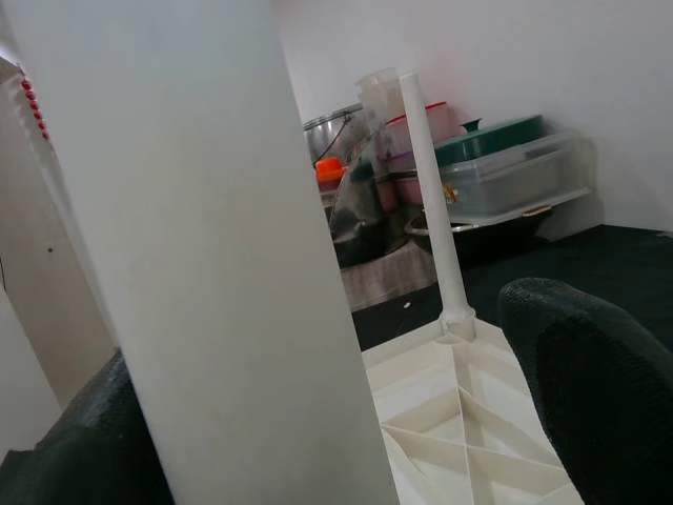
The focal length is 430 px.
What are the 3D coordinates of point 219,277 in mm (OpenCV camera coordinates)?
(-17, 4, 58)

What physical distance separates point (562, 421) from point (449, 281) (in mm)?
606

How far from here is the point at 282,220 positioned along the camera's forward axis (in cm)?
6.2

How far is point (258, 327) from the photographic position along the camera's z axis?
2.37 inches

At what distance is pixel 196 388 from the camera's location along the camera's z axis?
0.193 feet

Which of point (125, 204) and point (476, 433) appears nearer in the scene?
point (125, 204)

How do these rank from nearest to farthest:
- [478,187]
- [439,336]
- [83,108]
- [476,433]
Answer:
[83,108]
[476,433]
[439,336]
[478,187]

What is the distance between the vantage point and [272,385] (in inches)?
2.39

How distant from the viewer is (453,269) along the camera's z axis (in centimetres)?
66.0

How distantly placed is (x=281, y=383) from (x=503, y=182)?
990 millimetres

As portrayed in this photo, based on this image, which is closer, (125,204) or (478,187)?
(125,204)

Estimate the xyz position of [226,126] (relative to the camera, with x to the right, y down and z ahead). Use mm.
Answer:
(-16, -17, 59)

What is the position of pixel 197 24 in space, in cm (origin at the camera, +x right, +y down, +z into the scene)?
(-2.0, -3.1, 5.7)

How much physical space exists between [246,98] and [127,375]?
43mm

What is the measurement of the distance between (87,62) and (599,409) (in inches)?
3.51

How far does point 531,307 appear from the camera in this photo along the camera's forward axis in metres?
0.084

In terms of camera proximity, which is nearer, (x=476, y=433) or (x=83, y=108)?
(x=83, y=108)

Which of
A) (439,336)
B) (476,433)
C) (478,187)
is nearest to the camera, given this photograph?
(476,433)

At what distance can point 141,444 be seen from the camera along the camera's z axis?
0.056m

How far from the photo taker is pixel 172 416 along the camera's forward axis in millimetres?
58

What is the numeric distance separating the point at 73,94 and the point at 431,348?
1.976ft

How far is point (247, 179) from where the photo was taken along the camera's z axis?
0.060 meters
